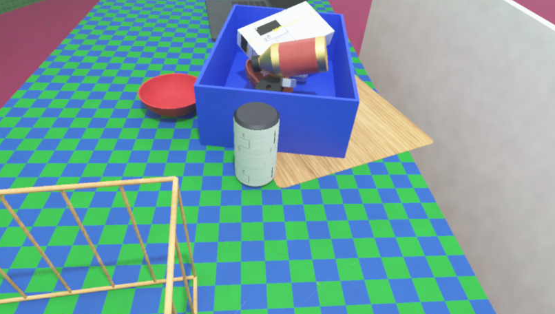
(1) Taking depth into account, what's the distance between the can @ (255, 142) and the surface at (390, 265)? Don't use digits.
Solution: Twenty-five centimetres
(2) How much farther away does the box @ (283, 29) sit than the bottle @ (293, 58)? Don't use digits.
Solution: Ten centimetres
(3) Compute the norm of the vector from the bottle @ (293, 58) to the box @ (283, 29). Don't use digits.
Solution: Fourteen centimetres
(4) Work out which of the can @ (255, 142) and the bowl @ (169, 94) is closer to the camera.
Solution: The can
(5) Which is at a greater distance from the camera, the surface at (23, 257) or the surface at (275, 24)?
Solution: The surface at (275, 24)
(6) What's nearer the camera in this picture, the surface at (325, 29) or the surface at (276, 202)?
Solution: The surface at (276, 202)
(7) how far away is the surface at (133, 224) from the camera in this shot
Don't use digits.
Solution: Thirty-three centimetres
